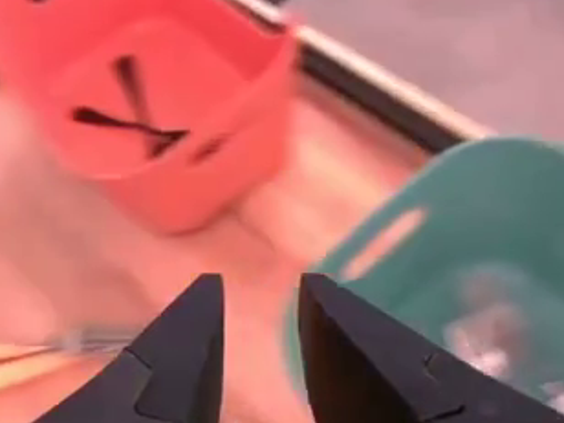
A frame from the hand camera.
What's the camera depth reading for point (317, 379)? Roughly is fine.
4in
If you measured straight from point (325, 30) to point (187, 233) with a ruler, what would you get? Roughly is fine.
54in
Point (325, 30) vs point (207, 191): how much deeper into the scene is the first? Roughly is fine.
51in
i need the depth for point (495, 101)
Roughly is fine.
59in
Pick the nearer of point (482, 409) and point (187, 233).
point (482, 409)
